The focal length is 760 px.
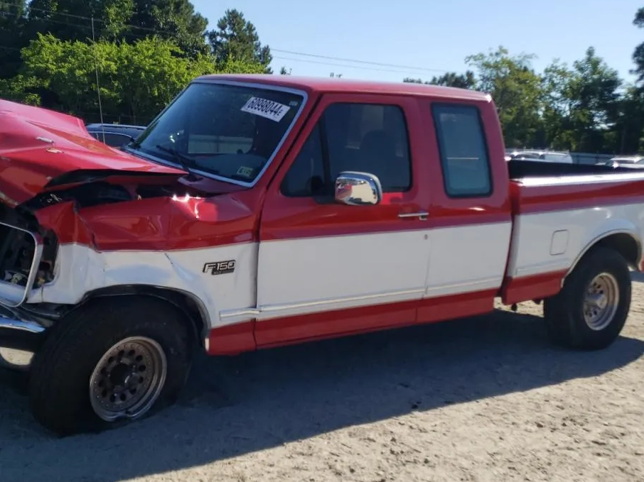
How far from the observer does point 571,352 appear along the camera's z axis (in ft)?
21.9

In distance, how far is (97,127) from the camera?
10732 mm

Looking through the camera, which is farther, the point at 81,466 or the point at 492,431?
the point at 492,431

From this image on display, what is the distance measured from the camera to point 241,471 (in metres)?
3.96

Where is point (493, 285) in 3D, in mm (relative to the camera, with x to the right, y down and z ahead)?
(1309, 344, 5821)

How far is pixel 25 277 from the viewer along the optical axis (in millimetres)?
3946

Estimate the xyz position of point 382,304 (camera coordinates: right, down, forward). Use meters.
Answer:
(0.41, 0.43, 5.18)

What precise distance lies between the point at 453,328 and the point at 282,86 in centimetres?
320

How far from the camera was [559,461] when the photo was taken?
173 inches

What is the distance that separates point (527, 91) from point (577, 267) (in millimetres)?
55982

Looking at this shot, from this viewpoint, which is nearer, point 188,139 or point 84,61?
point 188,139

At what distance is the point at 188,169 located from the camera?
16.0 feet

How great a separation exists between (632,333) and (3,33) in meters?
55.2

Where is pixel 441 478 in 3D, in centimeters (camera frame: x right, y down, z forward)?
(64, 128, 407)

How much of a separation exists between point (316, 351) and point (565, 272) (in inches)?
85.0

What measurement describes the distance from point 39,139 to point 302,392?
7.85 ft

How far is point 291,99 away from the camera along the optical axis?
492cm

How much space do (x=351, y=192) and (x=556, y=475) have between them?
198 cm

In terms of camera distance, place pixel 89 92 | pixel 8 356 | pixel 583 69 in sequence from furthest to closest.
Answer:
pixel 583 69
pixel 89 92
pixel 8 356

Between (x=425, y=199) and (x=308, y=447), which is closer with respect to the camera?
(x=308, y=447)

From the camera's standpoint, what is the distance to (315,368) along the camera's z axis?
568cm

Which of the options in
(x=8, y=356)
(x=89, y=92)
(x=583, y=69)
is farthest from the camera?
(x=583, y=69)

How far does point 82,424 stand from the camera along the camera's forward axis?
407 centimetres
